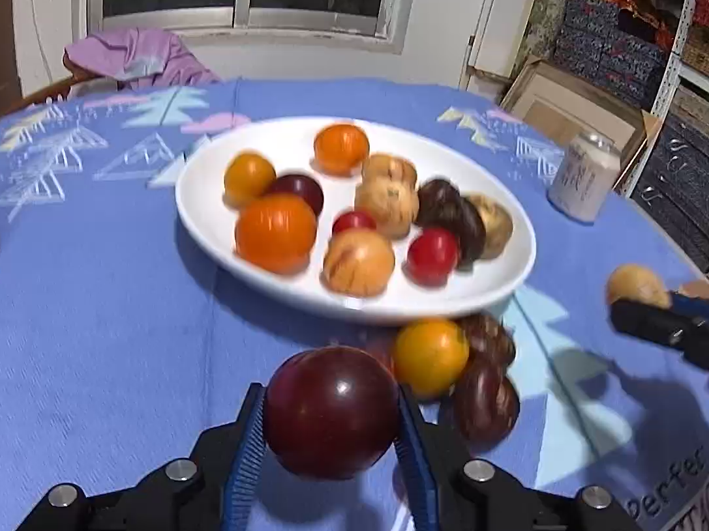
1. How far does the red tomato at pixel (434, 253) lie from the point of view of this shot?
In camera coordinates, the red tomato at pixel (434, 253) has a depth of 227 mm.
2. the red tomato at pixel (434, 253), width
The red tomato at pixel (434, 253) has a width of 30 mm.
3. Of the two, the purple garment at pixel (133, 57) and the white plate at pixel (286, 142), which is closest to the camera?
Comparing the purple garment at pixel (133, 57) and the white plate at pixel (286, 142), the smaller distance from the camera belongs to the white plate.
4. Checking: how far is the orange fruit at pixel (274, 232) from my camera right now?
The orange fruit at pixel (274, 232) has a depth from the camera of 207 mm.
